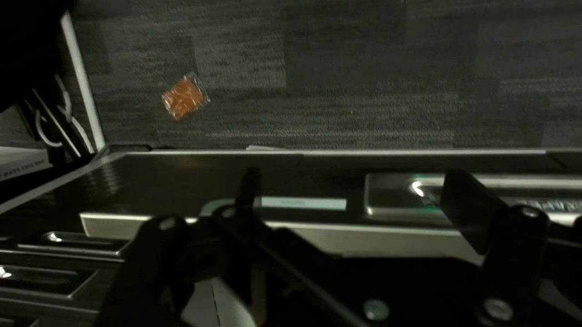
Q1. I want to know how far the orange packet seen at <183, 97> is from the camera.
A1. 122.3 cm

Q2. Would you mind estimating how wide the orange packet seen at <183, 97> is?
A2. 11.7 cm

